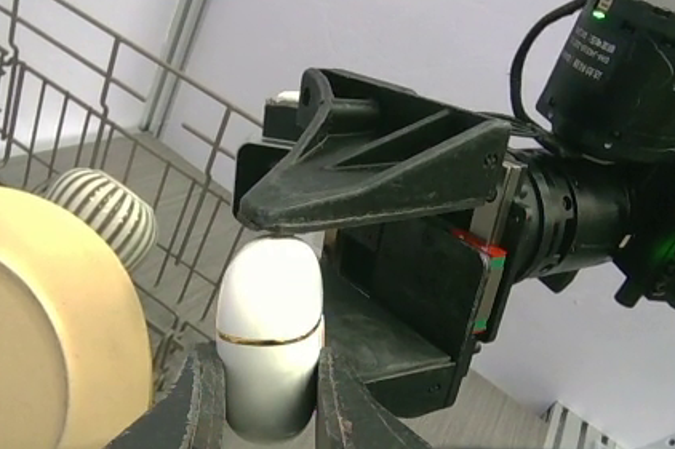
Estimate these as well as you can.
Measured against the cream bowl near 7,323, the white charging case near 271,318 falls to the right in the image.
the white charging case near 271,318 is the destination; in depth from the camera, the cream bowl near 7,323 goes closer
